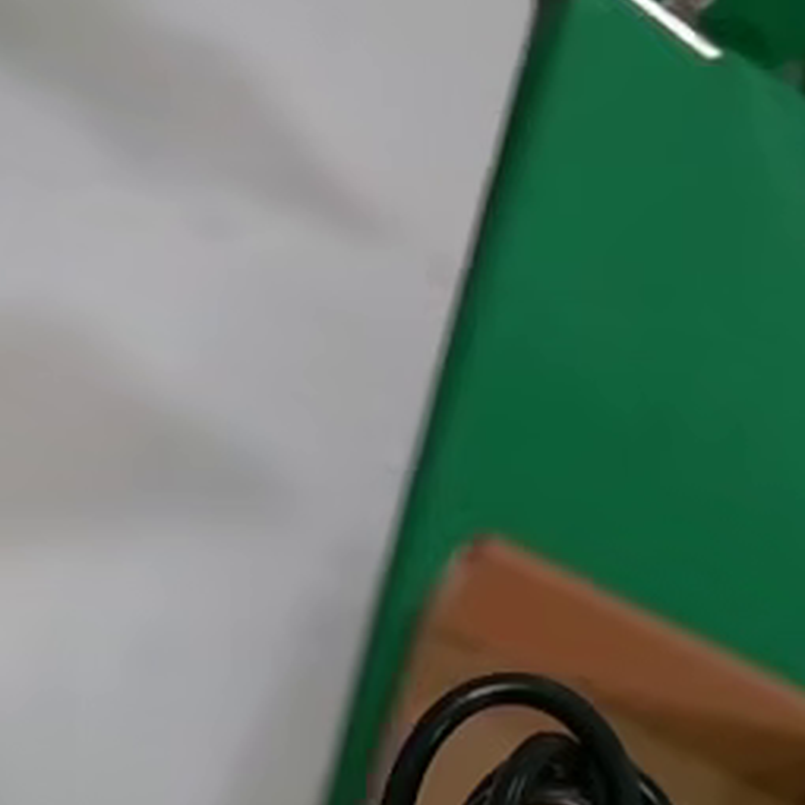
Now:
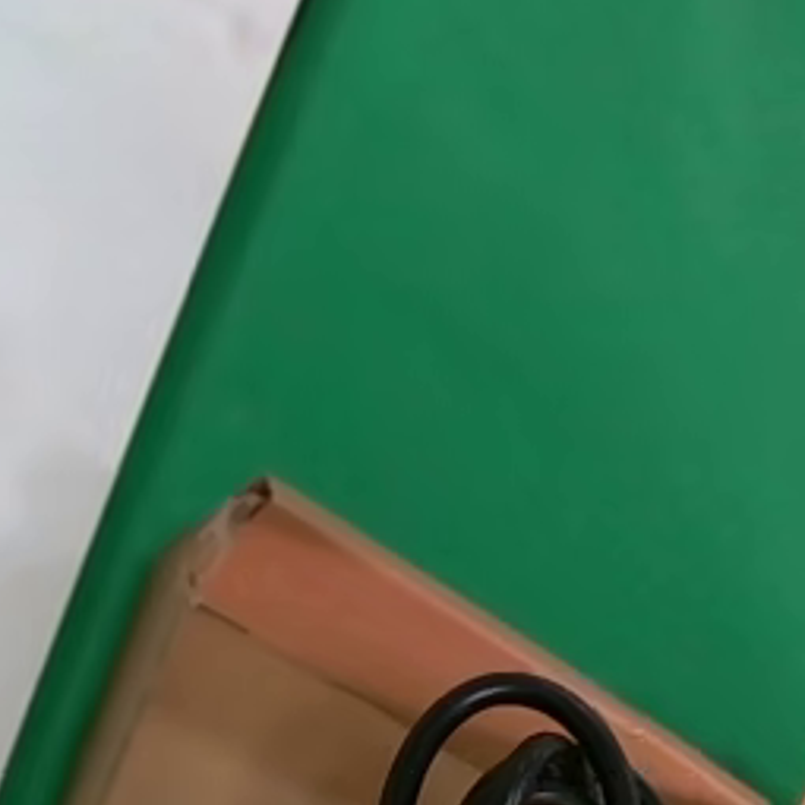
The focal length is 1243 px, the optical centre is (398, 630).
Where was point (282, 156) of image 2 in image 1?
[474, 348]
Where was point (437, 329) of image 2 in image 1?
[597, 447]
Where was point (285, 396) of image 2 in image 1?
[495, 499]
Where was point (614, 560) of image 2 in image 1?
[756, 594]
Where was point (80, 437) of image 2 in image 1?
[366, 532]
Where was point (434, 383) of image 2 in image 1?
[599, 482]
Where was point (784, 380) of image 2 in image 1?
out of view
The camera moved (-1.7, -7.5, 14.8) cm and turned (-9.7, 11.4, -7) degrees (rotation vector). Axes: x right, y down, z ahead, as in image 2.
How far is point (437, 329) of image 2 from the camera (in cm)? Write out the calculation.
Same point in image 1: (597, 447)
Lens distortion: small
Without the rotation = (597, 447) rotated by (9.7, -11.4, 7) degrees = (385, 240)
Shift in y = 240 - 329 = -89 px
Pixels from centre = 240 - 630 = -390 px
Depth = (focal length * move down - pixels from centre * move ahead) / shift = (1243 * (-7.5) - (-390) * 14.8) / (-89) = (-9322.5 - (-5772)) / (-89) = -3550.5 / (-89) = 39.9 cm
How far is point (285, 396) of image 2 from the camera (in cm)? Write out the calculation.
Same point in image 1: (495, 499)
Lens distortion: small
Without the rotation = (495, 499) rotated by (9.7, -11.4, 7) degrees = (275, 277)
Shift in y = 277 - 396 = -119 px
Pixels from centre = 277 - 630 = -353 px
Depth = (focal length * move down - pixels from centre * move ahead) / shift = (1243 * (-7.5) - (-353) * 14.8) / (-119) = (-9322.5 - (-5224.4)) / (-119) = -4098.1 / (-119) = 34.4 cm
